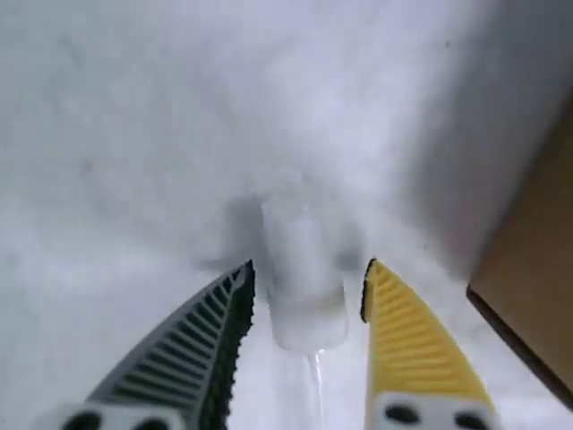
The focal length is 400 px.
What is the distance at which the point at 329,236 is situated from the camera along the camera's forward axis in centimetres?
13.3

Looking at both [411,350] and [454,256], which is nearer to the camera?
[411,350]

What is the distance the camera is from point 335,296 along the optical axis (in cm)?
12.7

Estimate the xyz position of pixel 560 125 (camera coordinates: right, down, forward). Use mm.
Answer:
(84, -28, 125)

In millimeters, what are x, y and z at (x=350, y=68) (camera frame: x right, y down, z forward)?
(19, -44, 120)

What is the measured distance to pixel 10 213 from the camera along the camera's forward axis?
0.122 metres

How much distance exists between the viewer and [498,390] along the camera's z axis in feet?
0.503

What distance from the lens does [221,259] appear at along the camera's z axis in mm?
132

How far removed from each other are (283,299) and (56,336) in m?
0.076

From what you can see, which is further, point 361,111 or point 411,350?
point 361,111

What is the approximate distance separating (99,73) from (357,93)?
0.245 feet

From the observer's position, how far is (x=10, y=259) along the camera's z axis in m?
0.125

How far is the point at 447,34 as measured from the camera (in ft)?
0.393

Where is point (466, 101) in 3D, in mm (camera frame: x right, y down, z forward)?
(55, -35, 125)

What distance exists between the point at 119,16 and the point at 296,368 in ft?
0.407

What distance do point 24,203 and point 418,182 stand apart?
0.121m

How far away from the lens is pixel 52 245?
12.6cm

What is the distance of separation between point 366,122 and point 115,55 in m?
0.075

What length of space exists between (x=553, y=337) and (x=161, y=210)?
0.112 metres

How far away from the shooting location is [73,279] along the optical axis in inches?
5.07

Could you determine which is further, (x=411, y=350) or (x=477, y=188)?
(x=477, y=188)
